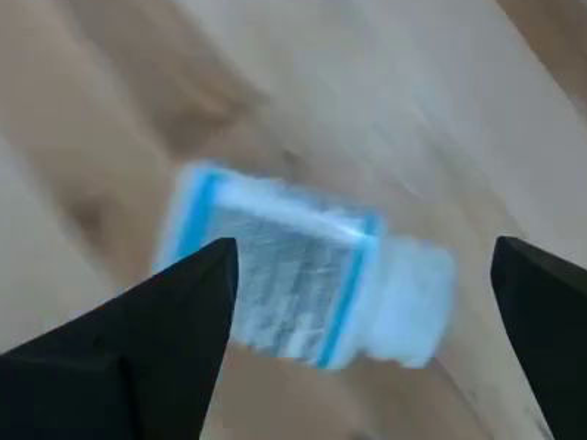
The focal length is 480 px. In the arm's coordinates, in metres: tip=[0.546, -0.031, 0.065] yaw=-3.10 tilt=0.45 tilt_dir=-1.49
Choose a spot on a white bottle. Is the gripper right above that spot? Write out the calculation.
White bottle: pixel (311, 248)
Where the gripper would land: (356, 245)
Offset right in the image ≈ -0.014 m
Offset up in the image ≈ 0.001 m
Image right, in the arm's axes = (cos(yaw), sin(yaw)) = (cos(-3.10), sin(-3.10)) = (-0.999, -0.042)
Image up, in the arm's axes = (-sin(yaw), cos(yaw)) = (0.042, -0.999)
Move = offset right · image right + offset up · image up = -0.014 · (-0.999, -0.042) + 0.001 · (0.042, -0.999) = (0.014, 0.000) m
Target = tip + move = (0.546, -0.031) + (0.014, 0.000) = (0.560, -0.031) m
Distance to move = √(0.014² + 0.000²) = 0.014 m
Lined up (within 0.02 m)? 0.014 < 0.02, so yes
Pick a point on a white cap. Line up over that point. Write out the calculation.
White cap: pixel (407, 328)
Where the gripper would land: (356, 245)
Offset right in the image ≈ 0.019 m
Offset up in the image ≈ -0.031 m
Image right, in the arm's axes = (cos(yaw), sin(yaw)) = (cos(-3.10), sin(-3.10)) = (-0.999, -0.042)
Image up, in the arm's axes = (-sin(yaw), cos(yaw)) = (0.042, -0.999)
Move = offset right · image right + offset up · image up = 0.019 · (-0.999, -0.042) + (-0.031) · (0.042, -0.999) = (-0.020, 0.030) m
Target = tip + move = (0.546, -0.031) + (-0.020, 0.030) = (0.526, -0.001) m
Distance to move = √((-0.020)² + 0.030²) = 0.036 m
Lined up before moving (within 0.02 m)? 0.036 ≥ 0.02, so no
